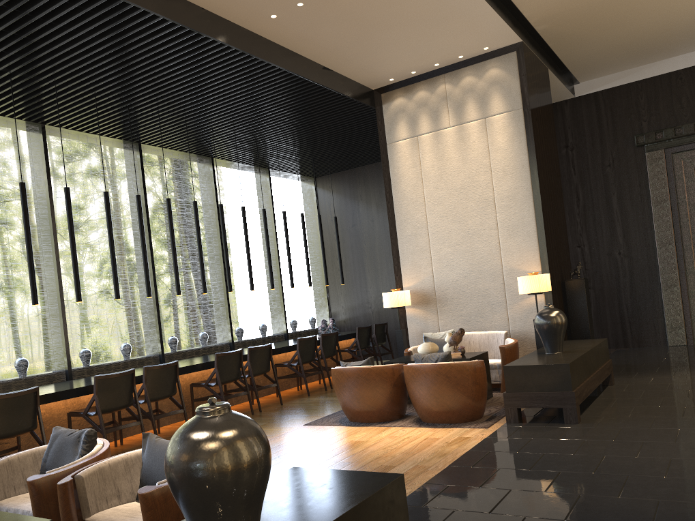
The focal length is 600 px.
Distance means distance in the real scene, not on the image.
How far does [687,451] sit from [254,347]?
501 cm

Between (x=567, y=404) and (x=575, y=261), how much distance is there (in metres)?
5.52

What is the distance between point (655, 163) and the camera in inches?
372

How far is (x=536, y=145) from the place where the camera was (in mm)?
7539

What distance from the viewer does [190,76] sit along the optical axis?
22.5 feet

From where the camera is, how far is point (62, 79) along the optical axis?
6578 millimetres

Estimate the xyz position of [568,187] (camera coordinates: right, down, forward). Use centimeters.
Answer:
(369, -121, 1017)

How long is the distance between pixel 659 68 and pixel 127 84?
7.77m

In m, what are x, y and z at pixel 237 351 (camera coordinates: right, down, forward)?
(-1.34, 1.11, 7.30)

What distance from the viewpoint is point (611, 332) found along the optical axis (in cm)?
979

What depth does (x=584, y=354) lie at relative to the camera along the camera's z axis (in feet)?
18.4

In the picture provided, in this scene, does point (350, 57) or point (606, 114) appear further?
point (606, 114)

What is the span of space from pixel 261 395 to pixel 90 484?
19.3ft

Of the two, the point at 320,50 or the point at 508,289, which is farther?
the point at 508,289

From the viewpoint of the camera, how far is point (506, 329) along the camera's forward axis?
7665 mm

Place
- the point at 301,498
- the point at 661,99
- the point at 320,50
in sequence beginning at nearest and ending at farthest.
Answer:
the point at 301,498, the point at 320,50, the point at 661,99

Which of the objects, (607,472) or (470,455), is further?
(470,455)

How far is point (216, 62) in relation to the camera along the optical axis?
654cm

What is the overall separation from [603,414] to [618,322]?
4973mm

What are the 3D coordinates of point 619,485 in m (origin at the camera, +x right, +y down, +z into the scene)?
(1.59, 1.31, 3.45)

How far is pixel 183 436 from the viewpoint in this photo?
1.68m

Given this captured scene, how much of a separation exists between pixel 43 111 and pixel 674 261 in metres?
9.09

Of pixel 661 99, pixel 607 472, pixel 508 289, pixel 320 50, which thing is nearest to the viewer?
pixel 607 472
